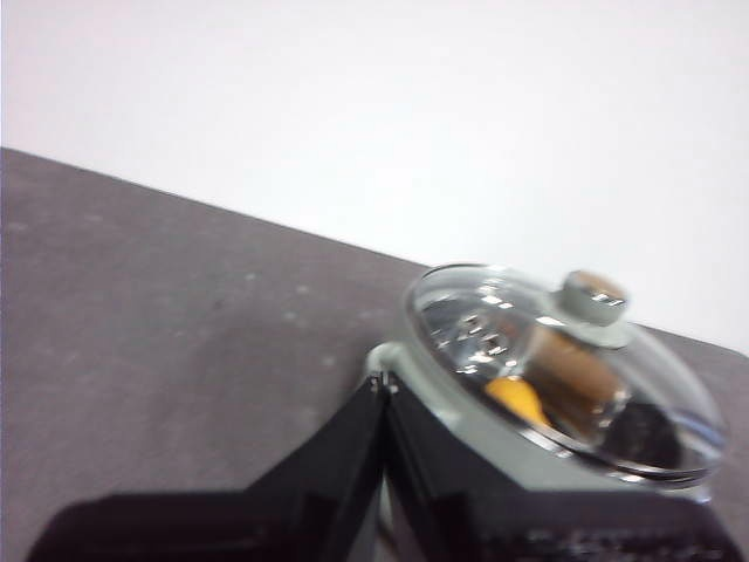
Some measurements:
Of the round knob and the lid, which is smaller once you account for perspective? round knob
If you start at the lid and move toward the round knob in the picture, do you go down or up? up
